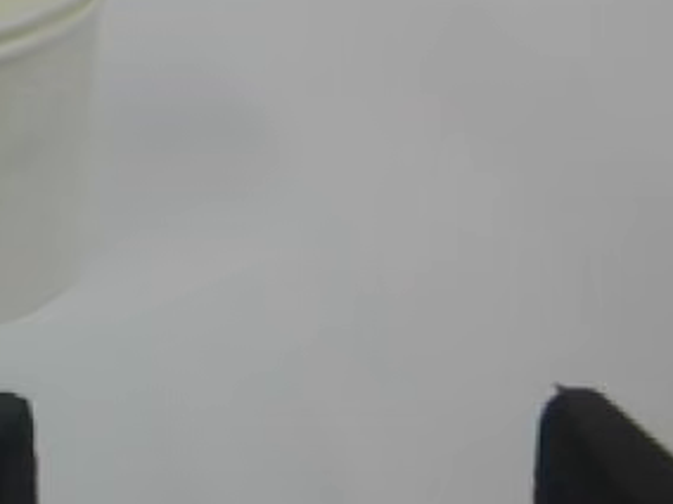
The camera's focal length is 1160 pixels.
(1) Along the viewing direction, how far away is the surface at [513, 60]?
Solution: 0.384 metres
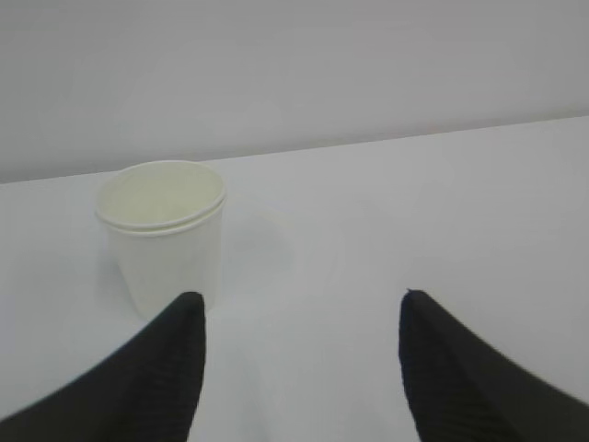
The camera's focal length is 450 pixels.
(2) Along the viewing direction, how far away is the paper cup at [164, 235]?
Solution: 0.242 metres
